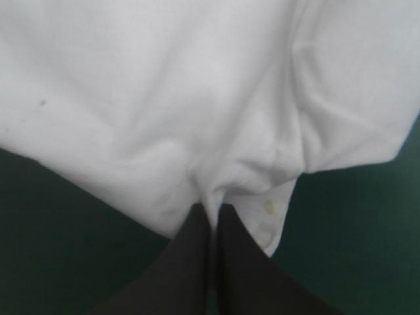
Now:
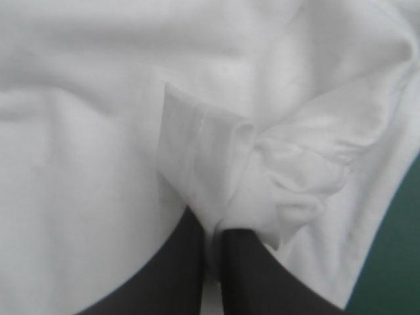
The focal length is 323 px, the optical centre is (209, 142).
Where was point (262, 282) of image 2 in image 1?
on the gripper
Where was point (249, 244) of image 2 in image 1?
on the gripper
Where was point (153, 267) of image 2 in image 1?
on the gripper
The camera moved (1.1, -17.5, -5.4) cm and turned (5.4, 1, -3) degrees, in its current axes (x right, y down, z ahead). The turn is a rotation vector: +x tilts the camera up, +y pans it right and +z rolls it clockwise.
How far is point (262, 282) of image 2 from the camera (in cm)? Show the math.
Match in image 1: it moves with the camera, so can't triangulate
Depth ≈ 7.1 cm
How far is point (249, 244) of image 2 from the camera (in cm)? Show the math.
Match in image 1: it moves with the camera, so can't triangulate
Depth ≈ 8.9 cm
